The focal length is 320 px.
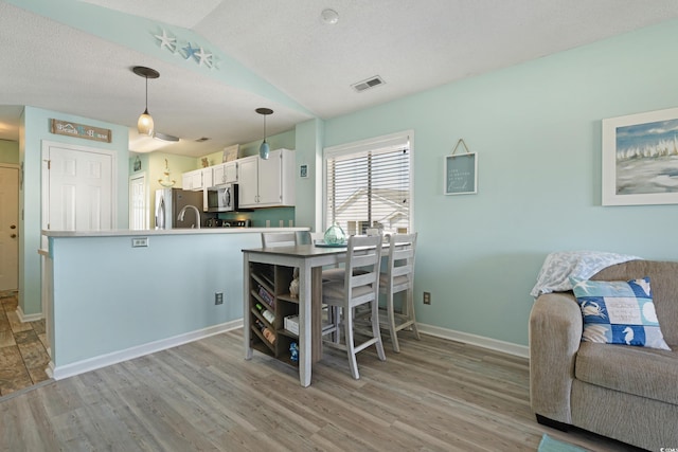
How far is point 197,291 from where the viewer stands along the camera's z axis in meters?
3.09

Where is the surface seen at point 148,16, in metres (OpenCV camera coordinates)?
(-1.44, -1.58, 2.45)

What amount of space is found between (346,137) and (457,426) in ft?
10.2

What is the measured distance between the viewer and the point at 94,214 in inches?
164

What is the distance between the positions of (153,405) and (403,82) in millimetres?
3248

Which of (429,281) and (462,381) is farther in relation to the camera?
(429,281)

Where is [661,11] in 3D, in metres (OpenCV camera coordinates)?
(2.08, -1.38, 2.08)

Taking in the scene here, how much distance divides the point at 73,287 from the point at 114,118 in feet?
8.31

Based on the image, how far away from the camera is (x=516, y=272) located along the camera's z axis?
2723 mm

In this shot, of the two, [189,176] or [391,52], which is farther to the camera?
[189,176]

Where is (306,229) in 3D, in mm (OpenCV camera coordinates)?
(-398, 39, 3986)

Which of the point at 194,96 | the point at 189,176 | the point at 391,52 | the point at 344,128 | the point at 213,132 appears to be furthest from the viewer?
the point at 189,176

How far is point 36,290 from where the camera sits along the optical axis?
3756 millimetres

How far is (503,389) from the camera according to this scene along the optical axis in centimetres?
214

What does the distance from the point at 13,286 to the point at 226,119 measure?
468 cm

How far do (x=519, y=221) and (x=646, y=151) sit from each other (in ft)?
2.95

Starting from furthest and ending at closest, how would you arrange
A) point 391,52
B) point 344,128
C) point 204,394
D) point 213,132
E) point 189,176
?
point 189,176, point 213,132, point 344,128, point 391,52, point 204,394

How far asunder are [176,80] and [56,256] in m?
1.74

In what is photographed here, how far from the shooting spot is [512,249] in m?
2.74

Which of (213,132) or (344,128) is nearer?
(344,128)

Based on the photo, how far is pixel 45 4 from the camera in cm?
206

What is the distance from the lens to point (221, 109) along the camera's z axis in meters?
3.67

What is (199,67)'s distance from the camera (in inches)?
110
